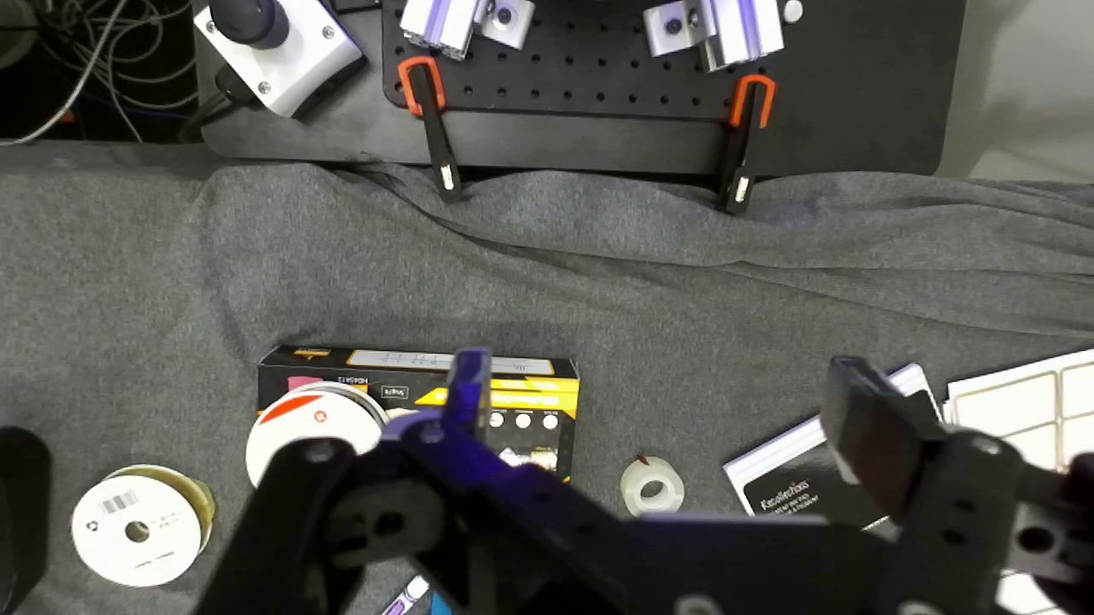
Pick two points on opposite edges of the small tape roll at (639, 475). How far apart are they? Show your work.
Real span ≈ 5.5 cm
Edges: (621, 489), (682, 481)
Span in pixels = √((682 − 621)² + (489 − 481)²) = 62 px
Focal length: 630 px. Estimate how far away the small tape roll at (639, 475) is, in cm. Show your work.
Distance from the camera = focal length × real span ÷ span in pixels = 630 × 5.5 ÷ 62 = 55.9 cm
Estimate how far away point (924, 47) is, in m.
0.51
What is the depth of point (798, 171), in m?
0.52
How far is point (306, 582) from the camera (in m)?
0.08
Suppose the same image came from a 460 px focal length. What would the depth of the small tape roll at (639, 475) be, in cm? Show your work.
Distance from the camera = focal length × real span ÷ span in pixels = 460 × 5.5 ÷ 62 = 40.8 cm
